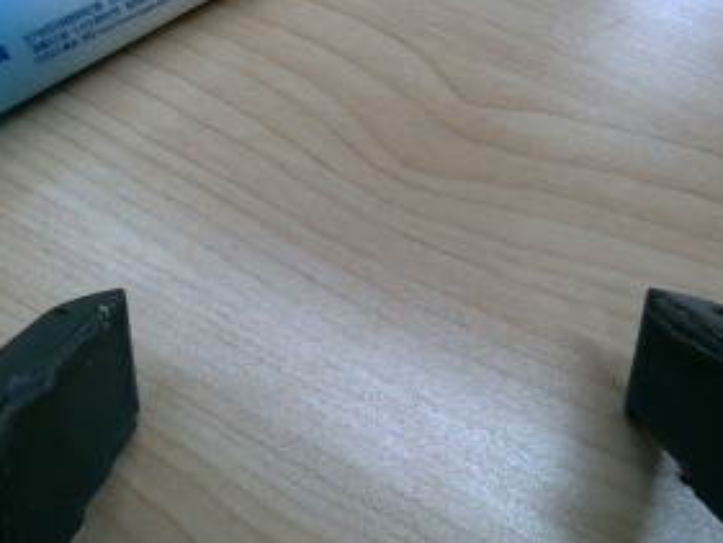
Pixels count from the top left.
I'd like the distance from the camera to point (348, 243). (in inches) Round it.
5 in
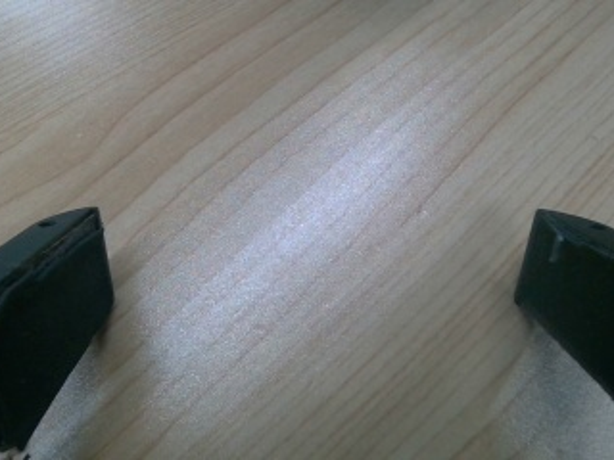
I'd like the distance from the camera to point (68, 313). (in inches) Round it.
3 in
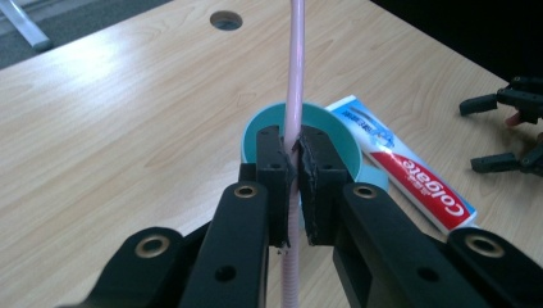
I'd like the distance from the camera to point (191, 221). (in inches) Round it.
10 in
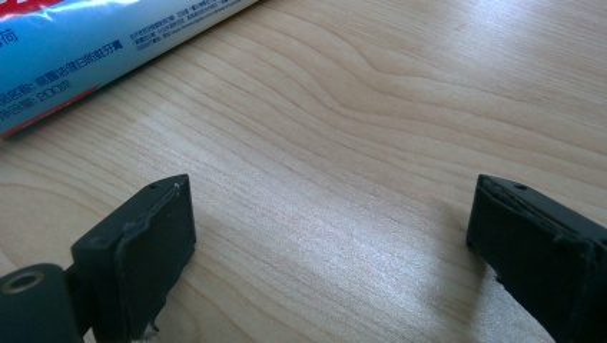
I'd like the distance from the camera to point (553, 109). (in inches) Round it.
5 in
